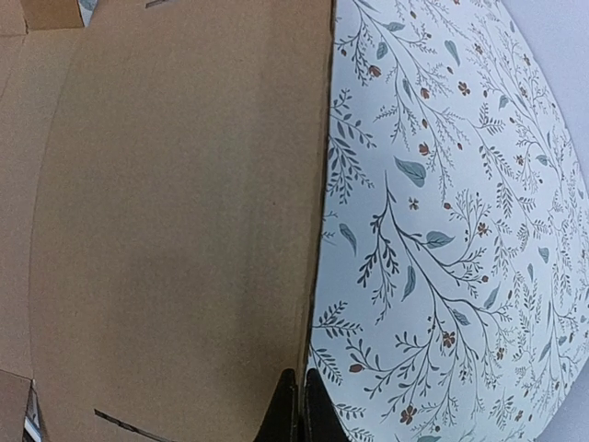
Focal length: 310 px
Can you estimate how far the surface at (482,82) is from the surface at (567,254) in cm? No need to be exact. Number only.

26

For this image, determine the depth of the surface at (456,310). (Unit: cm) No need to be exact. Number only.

25

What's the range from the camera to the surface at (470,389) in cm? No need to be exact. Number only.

25

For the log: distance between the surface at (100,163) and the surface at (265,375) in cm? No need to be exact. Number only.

15

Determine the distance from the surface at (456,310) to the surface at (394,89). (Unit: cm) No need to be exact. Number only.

20

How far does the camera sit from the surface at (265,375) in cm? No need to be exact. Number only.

13

